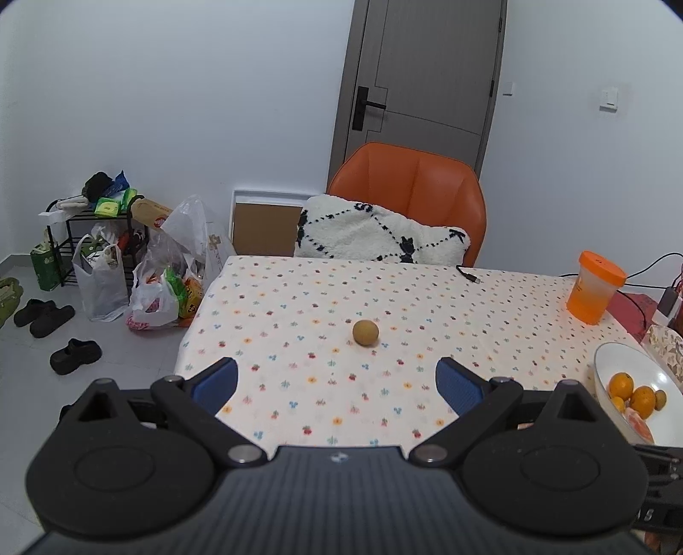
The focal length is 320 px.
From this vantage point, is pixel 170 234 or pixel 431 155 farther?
pixel 170 234

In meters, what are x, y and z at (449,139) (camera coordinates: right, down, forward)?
(0.616, -0.814, 1.571)

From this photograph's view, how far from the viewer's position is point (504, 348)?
1.148 feet

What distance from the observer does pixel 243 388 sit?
25.4 cm

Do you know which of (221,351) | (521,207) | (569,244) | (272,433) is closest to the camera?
(272,433)

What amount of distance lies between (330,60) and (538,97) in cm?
104.7

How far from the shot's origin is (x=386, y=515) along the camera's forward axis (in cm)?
4.4

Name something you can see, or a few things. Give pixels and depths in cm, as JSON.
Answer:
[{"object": "table", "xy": [299, 299], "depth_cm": 38.5}]

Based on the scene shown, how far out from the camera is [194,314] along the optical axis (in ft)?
4.472

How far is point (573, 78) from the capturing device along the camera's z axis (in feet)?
2.838

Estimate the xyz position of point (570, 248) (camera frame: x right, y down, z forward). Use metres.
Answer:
(0.953, -0.152, 1.053)

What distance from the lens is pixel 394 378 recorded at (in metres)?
0.292

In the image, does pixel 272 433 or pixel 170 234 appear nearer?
pixel 272 433

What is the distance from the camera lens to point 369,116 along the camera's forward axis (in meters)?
1.456

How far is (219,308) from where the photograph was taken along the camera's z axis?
34.2 cm

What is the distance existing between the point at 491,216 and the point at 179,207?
63.45 inches

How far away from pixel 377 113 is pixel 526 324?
1.406 metres

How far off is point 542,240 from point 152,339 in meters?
1.833
